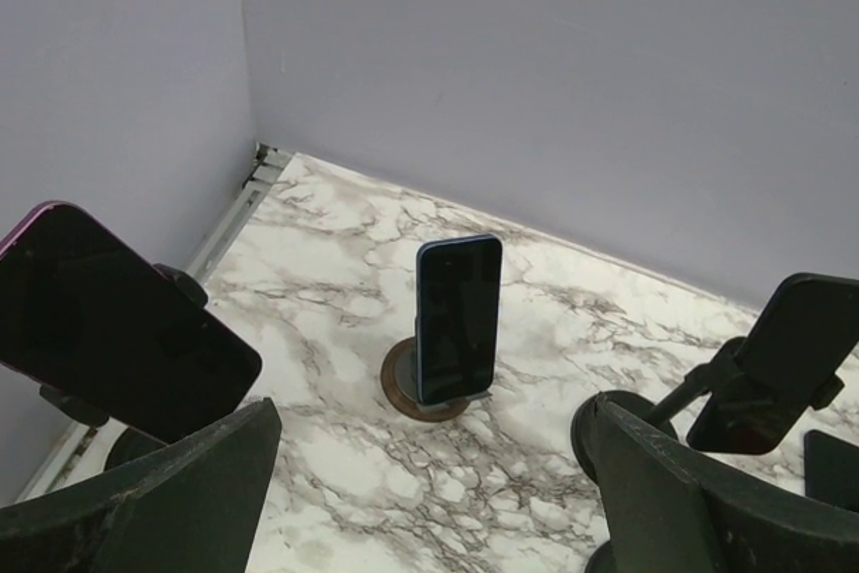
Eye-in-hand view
The distance from the camera to the phone stand at (398, 371) is 52.9 centimetres.
The gripper's remaining advance to be level with the black stand at (133, 444) is 13.5 centimetres.
The lateral correction needed for the black stand at (133, 444) is to the left.
